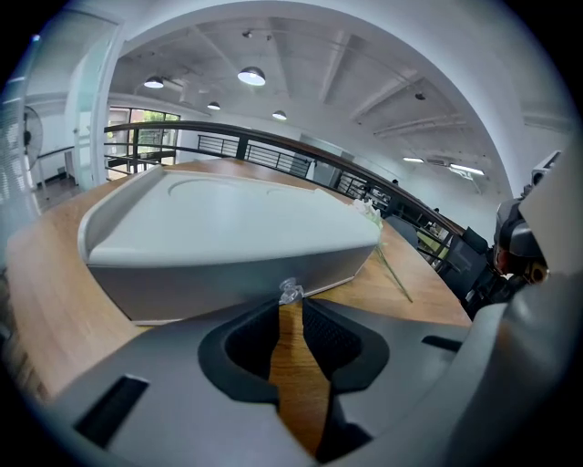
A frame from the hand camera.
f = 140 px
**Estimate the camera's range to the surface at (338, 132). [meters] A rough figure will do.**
5.02 m

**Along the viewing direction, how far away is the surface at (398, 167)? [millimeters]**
5621 mm

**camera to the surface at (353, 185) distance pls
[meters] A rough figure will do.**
5.54 m

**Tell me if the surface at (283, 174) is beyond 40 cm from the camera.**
Yes

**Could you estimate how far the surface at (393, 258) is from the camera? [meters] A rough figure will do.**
0.32 m

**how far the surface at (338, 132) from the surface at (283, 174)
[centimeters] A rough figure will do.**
613 cm

